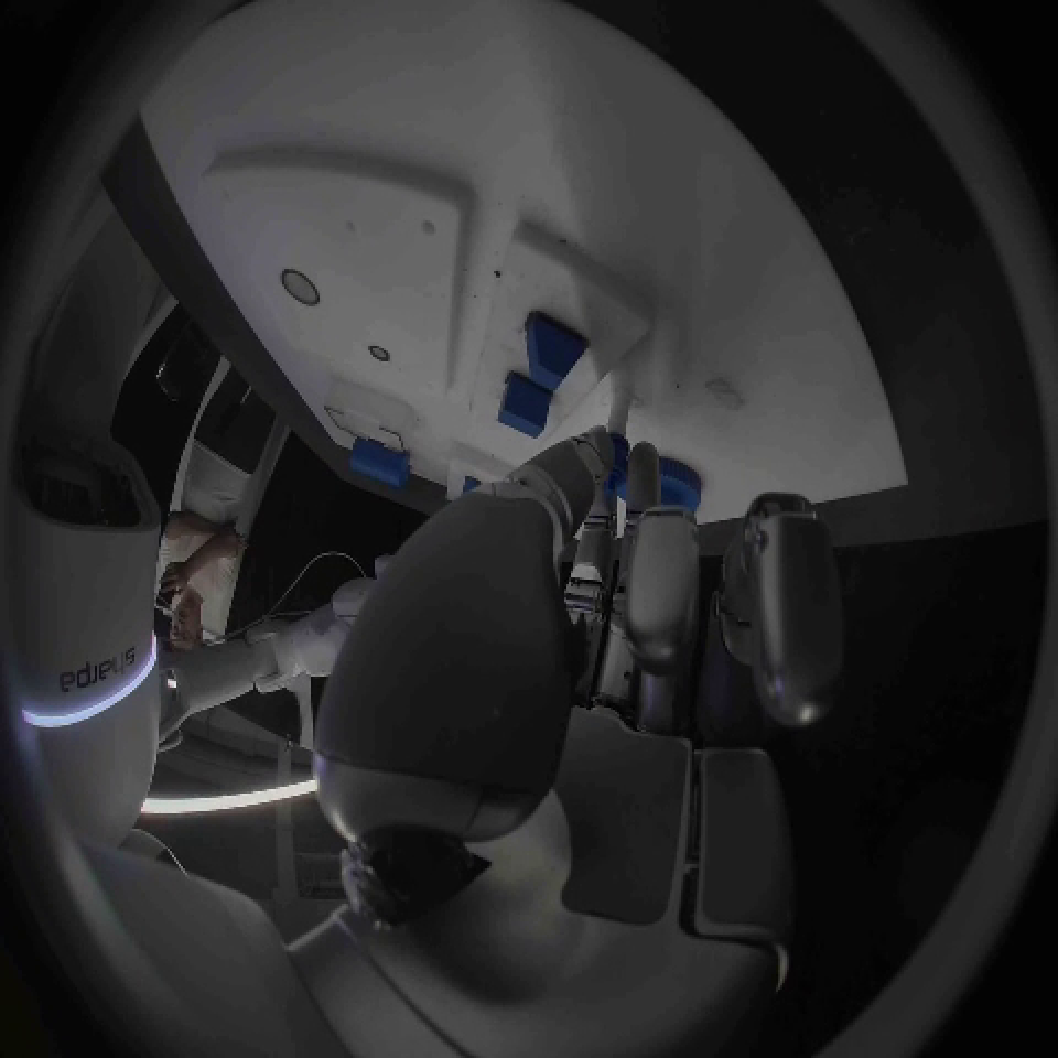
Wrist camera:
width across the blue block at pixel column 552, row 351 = 0.016 metres
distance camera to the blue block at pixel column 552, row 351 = 0.093 metres
